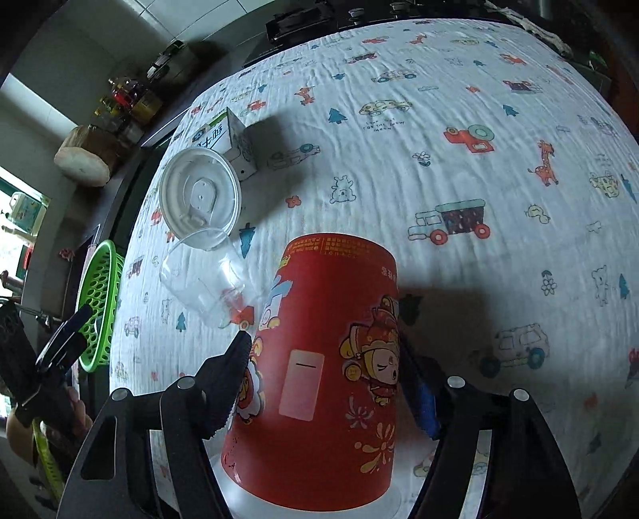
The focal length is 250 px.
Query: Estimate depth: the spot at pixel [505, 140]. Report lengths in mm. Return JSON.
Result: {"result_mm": 135}
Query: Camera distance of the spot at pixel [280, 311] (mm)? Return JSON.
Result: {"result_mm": 89}
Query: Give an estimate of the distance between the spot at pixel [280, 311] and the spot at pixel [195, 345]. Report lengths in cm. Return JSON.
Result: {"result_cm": 14.9}
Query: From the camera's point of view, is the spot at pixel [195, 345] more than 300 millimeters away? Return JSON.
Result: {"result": false}
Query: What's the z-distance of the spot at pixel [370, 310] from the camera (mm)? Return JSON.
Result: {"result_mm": 85}
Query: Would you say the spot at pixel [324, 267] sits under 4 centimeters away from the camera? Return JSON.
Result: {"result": false}
